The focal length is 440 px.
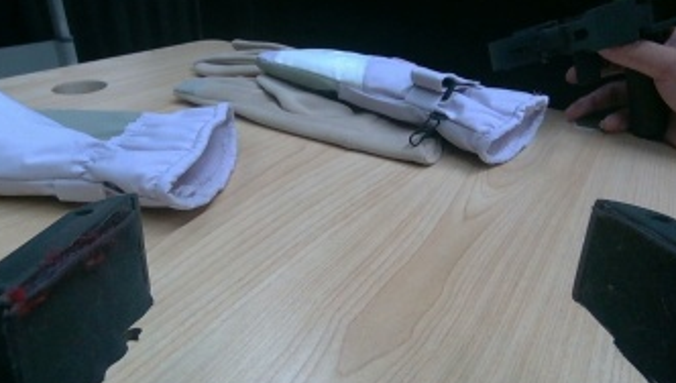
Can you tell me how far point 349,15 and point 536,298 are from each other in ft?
1.781

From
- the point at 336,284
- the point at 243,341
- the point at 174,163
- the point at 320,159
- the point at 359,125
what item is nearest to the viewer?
the point at 243,341

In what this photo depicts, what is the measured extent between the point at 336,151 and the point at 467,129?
90mm

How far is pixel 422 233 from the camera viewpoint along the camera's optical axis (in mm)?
235

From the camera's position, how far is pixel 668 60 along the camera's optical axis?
1.058ft

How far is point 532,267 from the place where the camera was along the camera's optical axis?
8.50 inches

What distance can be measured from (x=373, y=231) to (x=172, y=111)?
234 mm

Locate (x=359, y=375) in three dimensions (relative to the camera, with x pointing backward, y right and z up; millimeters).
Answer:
(-154, 7, -65)

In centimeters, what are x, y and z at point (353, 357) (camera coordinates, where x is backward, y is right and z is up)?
(-16.1, 0.5, -6.1)

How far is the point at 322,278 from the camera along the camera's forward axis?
198mm

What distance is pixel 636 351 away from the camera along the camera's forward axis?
0.078m

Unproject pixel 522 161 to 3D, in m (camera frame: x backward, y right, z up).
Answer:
(-0.321, 0.131, 0.021)

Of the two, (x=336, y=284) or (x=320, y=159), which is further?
(x=320, y=159)

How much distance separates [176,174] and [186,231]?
0.098ft

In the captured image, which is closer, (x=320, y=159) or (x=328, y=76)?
(x=320, y=159)

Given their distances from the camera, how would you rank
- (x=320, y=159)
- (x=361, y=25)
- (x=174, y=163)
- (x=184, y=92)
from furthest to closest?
(x=361, y=25) → (x=184, y=92) → (x=320, y=159) → (x=174, y=163)

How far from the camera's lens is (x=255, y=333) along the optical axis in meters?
0.168

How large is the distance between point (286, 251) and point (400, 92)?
0.168 metres

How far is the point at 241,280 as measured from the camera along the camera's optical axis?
0.194m

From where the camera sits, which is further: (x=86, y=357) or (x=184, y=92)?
(x=184, y=92)

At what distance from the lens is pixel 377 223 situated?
24.2 centimetres

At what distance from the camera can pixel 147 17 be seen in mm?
881

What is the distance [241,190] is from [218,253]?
0.063 m
